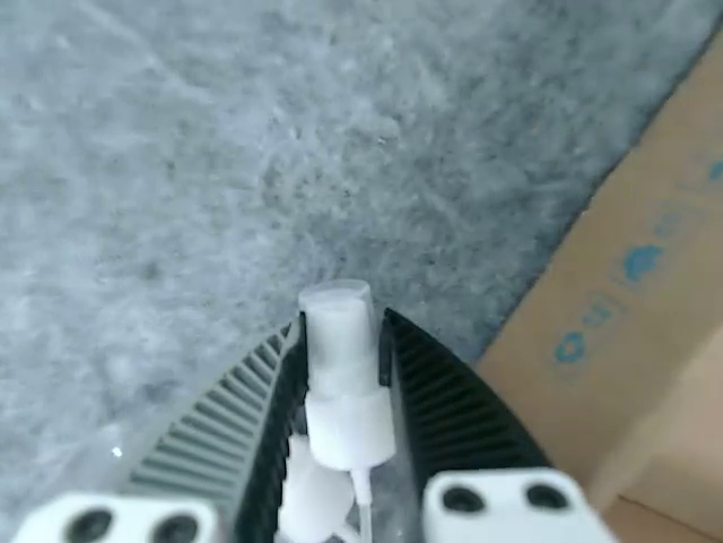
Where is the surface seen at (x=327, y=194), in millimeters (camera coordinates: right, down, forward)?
(-9, -22, 137)

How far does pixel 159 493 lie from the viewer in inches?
3.13

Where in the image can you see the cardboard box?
[633,295]

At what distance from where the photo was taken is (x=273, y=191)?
0.136 meters

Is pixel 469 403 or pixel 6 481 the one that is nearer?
pixel 469 403

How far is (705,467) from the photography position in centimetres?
15.9

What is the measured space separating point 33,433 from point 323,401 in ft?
0.309

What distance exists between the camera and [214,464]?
84mm

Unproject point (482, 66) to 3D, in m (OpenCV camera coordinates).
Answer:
(0.031, -0.052, 0.128)

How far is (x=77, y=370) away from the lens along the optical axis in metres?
0.147

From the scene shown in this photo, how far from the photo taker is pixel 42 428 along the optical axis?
152 millimetres

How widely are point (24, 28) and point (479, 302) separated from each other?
135 mm

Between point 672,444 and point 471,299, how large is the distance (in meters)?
0.077

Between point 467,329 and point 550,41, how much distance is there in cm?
8.0

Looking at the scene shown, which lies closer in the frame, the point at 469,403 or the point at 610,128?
the point at 469,403

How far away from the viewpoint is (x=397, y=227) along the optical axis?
0.463 feet

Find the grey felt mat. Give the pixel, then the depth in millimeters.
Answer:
(170, 170), 132 millimeters

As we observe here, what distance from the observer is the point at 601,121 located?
0.439ft
